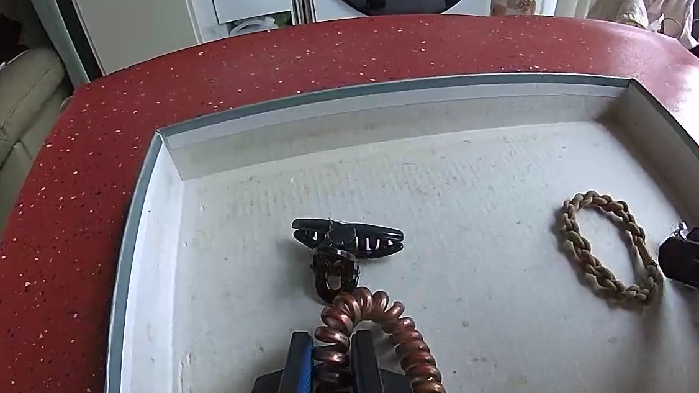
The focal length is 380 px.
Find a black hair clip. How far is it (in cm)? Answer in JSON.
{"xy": [338, 244], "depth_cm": 13.8}
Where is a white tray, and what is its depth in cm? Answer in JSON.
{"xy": [600, 384], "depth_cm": 11.1}
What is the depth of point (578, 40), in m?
0.282
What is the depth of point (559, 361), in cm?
12.0
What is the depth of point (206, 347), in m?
0.137
